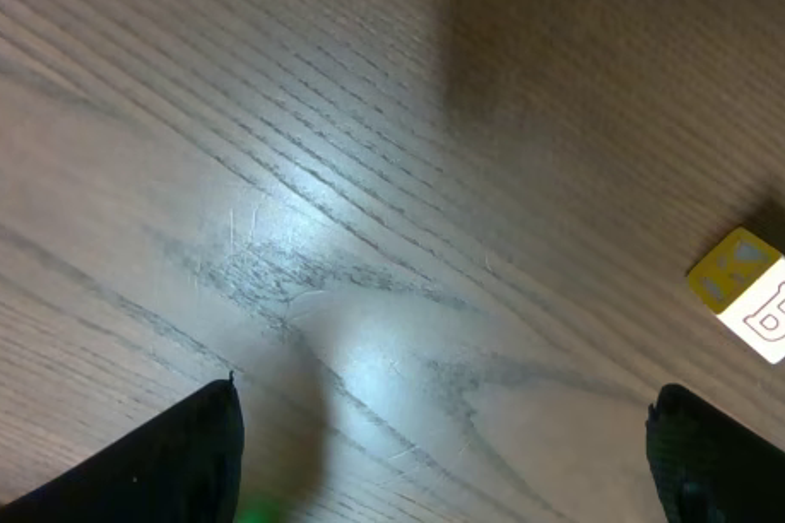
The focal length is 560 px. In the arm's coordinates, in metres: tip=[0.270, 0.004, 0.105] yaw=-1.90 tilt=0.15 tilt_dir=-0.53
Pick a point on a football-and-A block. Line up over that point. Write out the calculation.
Football-and-A block: at (756, 291)
Going straight down, the gripper lands at: (435, 212)
Error right in the picture ~ 0.107 m
Error up in the picture ~ -0.017 m
Picture right, in the arm's axes = (cos(yaw), sin(yaw)) = (cos(-1.90), sin(-1.90)) = (-0.323, -0.946)
Picture up, in the arm's axes = (-sin(yaw), cos(yaw)) = (0.946, -0.323)
Move = error right * picture right + error up * picture up = 0.107 * (-0.323, -0.946) + (-0.017) * (0.946, -0.323) = (-0.051, -0.096) m
Goal = tip + move = (0.270, 0.004) + (-0.051, -0.096) = (0.219, -0.092) m
Length of the move = sqrt((-0.051)**2 + (-0.096)**2) = 0.109 m
Lined up already (within 0.02 m)? 0.109 >= 0.02, so no
